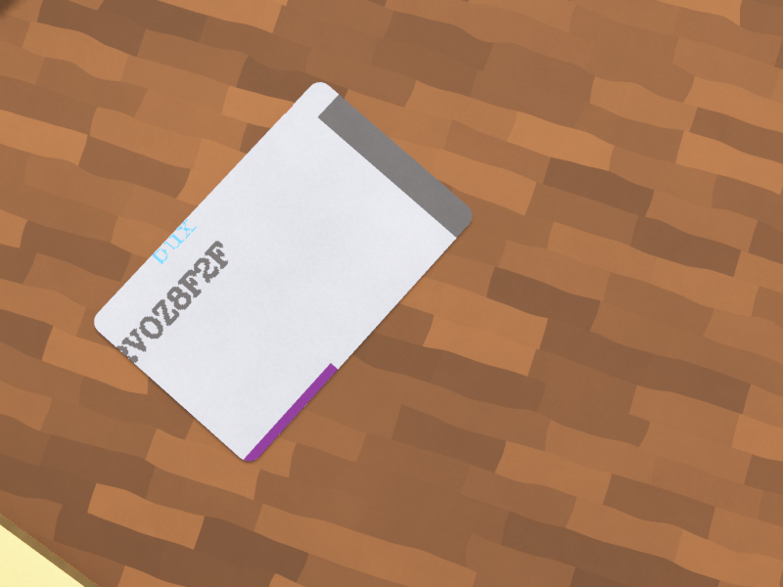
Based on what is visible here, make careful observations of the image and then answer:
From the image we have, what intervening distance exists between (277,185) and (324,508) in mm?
83

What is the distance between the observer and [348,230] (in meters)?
0.50

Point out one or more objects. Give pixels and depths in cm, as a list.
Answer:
- card (283, 271): 49.5 cm

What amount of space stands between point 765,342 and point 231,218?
0.14 meters

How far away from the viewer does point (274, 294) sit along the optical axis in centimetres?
49.4

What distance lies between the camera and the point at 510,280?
19.63 inches

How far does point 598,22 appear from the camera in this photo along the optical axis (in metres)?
0.51

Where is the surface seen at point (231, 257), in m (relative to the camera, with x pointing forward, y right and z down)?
(0.495, -0.040, -0.009)

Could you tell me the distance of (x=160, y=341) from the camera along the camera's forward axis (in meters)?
0.49

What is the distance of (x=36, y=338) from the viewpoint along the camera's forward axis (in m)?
0.49

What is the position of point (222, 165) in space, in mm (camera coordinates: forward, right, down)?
(501, -43, -32)

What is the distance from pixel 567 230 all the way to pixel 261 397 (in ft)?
0.29

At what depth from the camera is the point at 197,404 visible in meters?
0.49

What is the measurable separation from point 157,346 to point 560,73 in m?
0.12

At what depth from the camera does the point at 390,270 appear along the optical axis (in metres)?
0.50
